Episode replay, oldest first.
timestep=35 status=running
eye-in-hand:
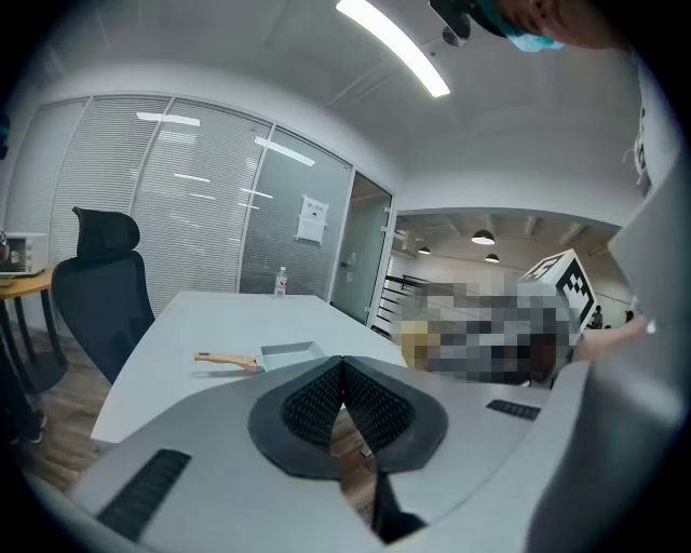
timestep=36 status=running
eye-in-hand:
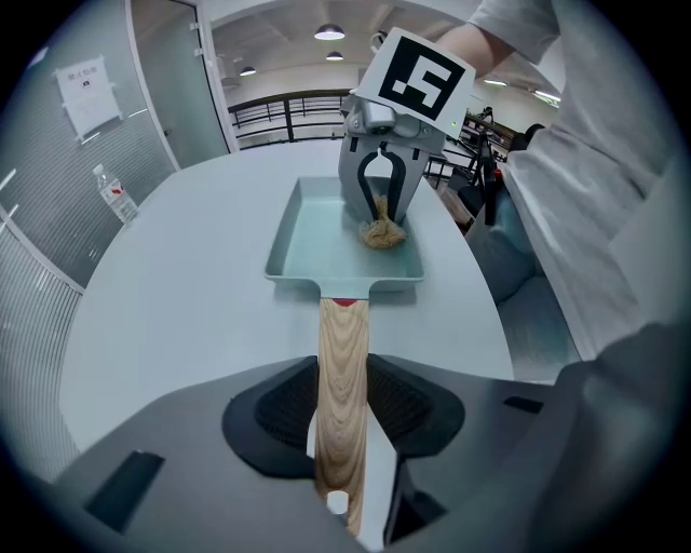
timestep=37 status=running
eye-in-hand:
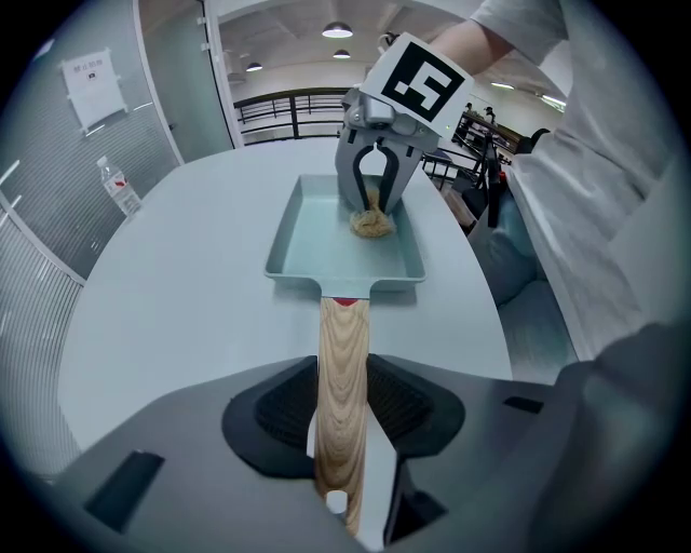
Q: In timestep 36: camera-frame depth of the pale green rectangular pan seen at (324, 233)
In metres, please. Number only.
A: 0.216
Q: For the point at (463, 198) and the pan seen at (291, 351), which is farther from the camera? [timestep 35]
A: point at (463, 198)
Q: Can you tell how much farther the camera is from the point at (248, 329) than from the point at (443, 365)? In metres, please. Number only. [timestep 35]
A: 0.413
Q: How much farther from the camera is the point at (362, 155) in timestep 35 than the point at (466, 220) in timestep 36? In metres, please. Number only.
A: 0.499
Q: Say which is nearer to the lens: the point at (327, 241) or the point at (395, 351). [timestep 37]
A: point at (395, 351)
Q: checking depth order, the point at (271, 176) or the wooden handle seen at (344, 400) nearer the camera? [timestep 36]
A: wooden handle seen at (344, 400)
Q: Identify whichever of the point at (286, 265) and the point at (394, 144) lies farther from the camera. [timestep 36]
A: point at (286, 265)
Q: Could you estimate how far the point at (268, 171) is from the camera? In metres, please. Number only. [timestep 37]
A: 0.297
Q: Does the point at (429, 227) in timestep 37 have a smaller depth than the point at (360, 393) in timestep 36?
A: No.
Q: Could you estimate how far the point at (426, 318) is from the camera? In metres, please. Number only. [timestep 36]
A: 0.158
